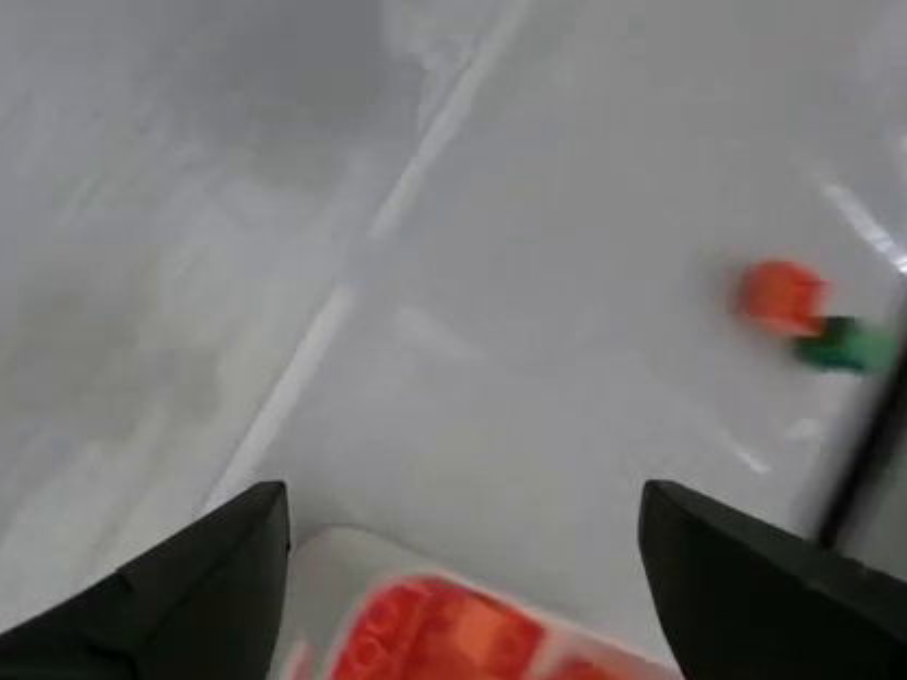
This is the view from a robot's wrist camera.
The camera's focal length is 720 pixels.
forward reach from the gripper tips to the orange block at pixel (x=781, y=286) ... 11.0 inches.
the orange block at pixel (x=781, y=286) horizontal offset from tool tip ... Right 7.6 inches.
